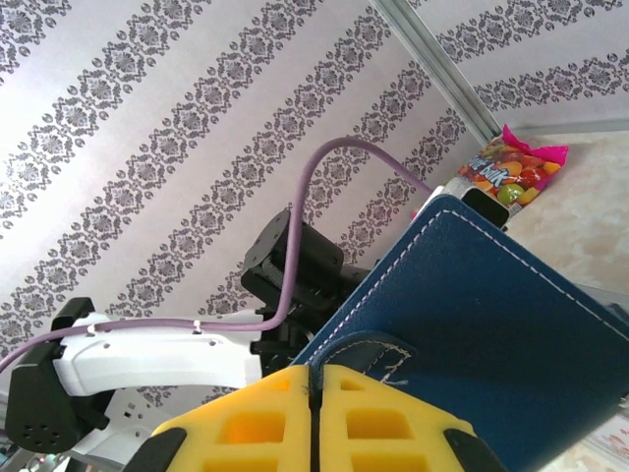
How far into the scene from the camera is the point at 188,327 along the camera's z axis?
35.3 centimetres

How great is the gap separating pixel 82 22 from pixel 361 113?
507 millimetres

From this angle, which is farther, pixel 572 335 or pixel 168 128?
pixel 168 128

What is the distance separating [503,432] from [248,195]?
67.6 cm

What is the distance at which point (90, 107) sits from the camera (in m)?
0.637

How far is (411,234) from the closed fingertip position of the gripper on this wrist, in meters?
0.045

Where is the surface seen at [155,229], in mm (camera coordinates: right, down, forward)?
(-291, -19, 707)

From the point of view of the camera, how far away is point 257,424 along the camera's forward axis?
0.071 m

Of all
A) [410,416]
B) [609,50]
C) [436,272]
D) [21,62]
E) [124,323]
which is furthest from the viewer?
[21,62]

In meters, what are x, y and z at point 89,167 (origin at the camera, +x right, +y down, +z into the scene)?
(-0.384, -0.124, 0.654)

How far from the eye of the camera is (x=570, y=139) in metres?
0.648

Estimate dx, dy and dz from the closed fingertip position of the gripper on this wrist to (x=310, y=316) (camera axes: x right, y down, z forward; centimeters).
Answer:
(-0.5, 2.8, 22.9)

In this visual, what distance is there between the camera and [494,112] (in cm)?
82.5

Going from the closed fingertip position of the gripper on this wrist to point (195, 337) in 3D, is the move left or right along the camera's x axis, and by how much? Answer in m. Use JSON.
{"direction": "left", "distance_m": 0.106}

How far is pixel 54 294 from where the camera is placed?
0.676 metres

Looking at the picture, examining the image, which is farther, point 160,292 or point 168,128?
point 160,292

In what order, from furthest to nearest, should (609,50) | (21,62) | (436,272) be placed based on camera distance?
(21,62) > (609,50) > (436,272)

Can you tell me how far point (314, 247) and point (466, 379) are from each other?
194 millimetres

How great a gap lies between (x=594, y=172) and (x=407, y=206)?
14.28 inches

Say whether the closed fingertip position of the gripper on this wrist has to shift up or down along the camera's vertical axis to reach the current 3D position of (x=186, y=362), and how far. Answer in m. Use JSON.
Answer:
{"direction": "down", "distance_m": 0.072}

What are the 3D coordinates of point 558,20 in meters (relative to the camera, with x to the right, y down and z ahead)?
(0.353, -0.318, 0.553)

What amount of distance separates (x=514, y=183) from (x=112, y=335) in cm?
59.8

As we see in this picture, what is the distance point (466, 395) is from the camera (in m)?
0.111

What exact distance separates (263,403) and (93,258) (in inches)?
28.44

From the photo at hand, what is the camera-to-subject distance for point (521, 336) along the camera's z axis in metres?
0.104

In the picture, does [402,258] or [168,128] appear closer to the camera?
[402,258]

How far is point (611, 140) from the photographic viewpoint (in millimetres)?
579
